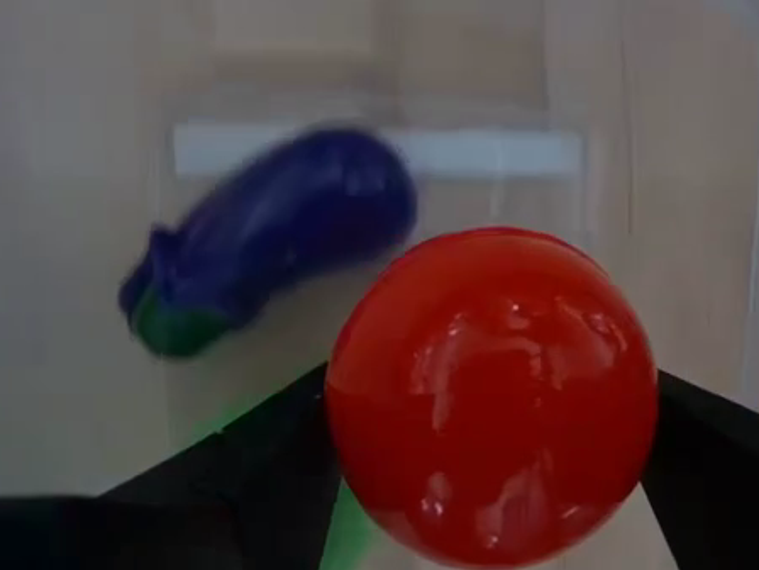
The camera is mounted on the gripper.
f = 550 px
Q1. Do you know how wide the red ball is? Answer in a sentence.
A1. It measures about 4.9 cm.

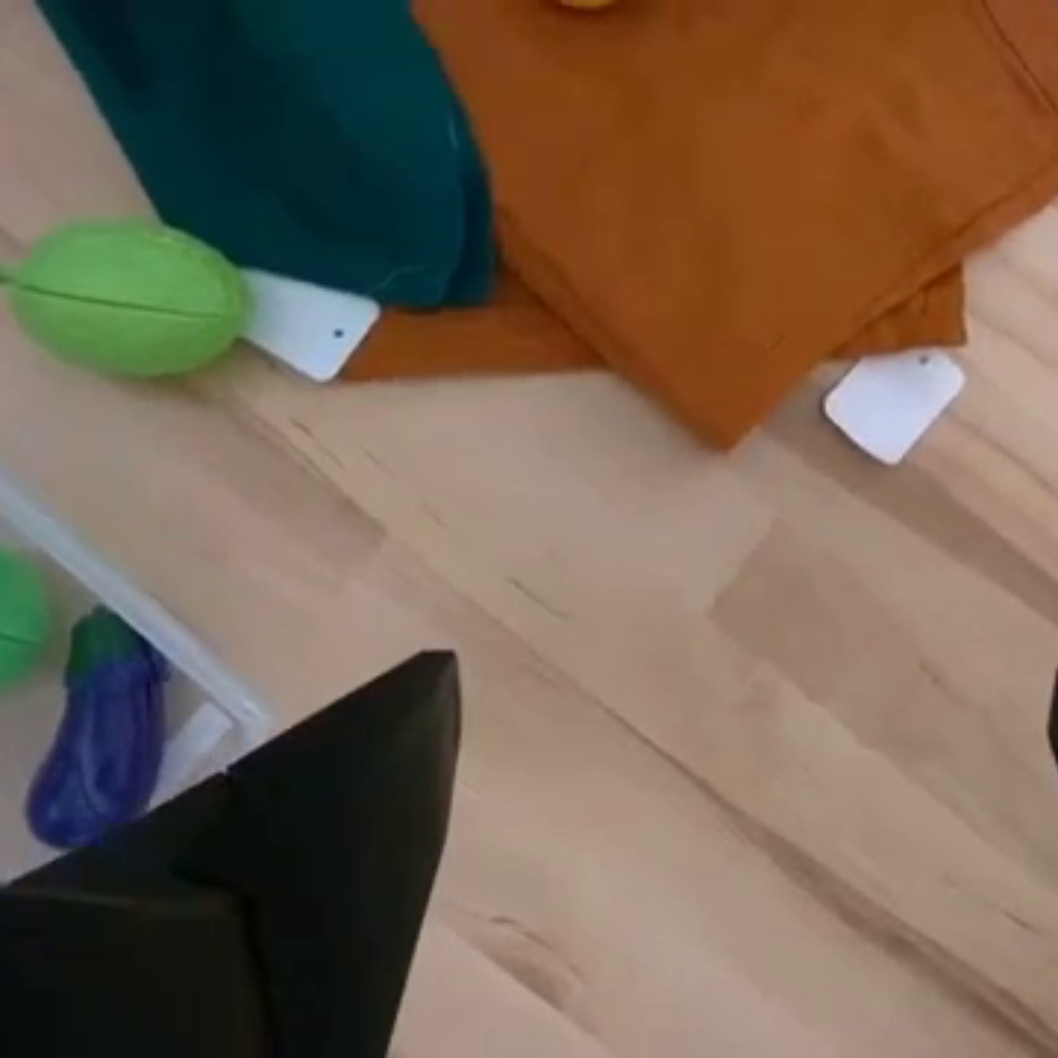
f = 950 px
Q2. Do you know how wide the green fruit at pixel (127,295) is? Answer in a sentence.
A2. It measures about 4.7 cm.

